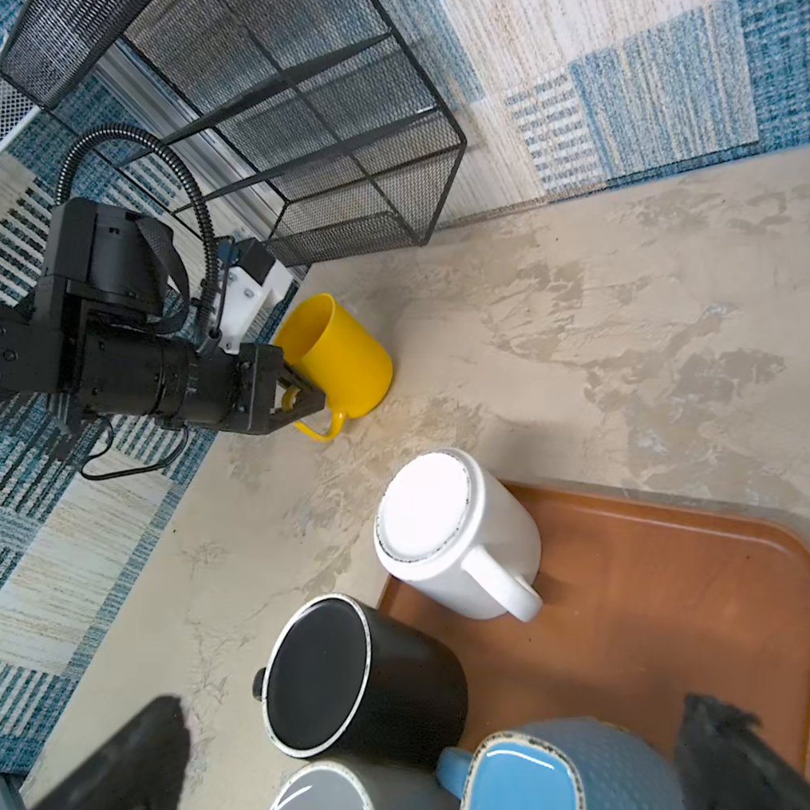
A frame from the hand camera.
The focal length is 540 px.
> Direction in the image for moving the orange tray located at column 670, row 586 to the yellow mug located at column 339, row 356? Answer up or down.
up
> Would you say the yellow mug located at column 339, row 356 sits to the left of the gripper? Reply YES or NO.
YES
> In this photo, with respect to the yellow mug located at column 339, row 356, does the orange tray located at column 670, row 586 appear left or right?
right
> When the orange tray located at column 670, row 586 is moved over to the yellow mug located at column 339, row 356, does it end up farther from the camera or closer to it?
farther
